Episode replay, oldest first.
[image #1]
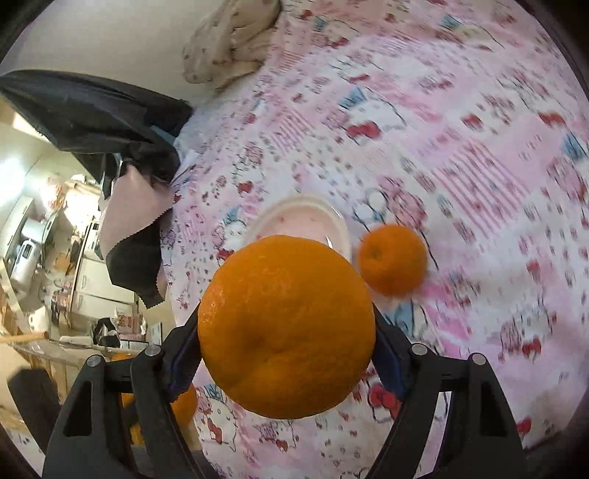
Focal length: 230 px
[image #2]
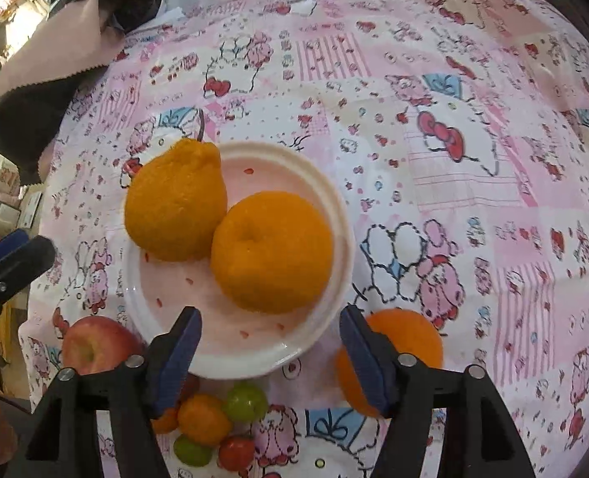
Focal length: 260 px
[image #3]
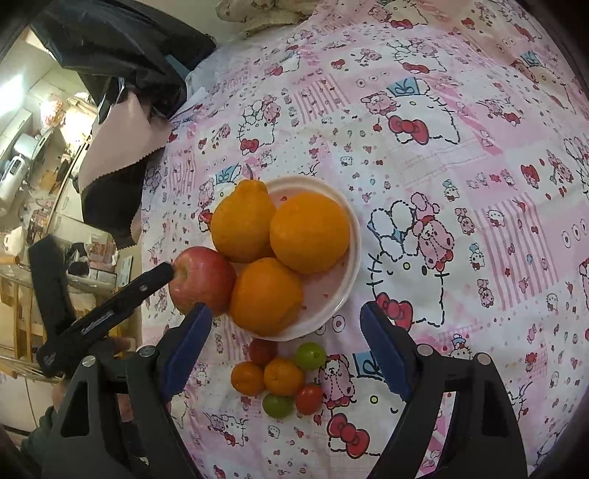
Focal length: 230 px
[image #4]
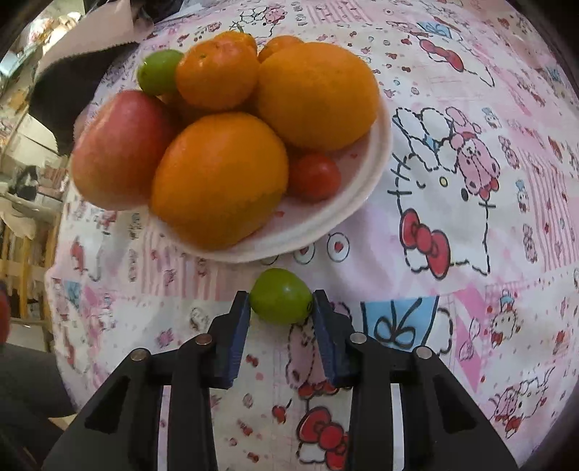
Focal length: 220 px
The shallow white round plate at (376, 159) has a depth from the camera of 12 centimetres.
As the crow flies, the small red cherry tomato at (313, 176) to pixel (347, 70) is 6 centimetres.
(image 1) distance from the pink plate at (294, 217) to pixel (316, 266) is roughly 27 centimetres
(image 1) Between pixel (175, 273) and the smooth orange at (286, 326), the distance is 54 centimetres.
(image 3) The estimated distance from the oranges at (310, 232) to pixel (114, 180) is 49 centimetres.
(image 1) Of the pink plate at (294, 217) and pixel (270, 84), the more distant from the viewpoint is pixel (270, 84).
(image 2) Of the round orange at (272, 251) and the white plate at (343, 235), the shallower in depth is the round orange.
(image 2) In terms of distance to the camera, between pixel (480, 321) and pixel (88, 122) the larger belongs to pixel (88, 122).
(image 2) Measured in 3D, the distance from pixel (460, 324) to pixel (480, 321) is 2 centimetres.
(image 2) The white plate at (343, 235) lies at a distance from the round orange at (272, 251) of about 6 centimetres.
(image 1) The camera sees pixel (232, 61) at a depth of 74 centimetres.
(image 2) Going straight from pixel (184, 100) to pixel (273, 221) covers 26 centimetres.
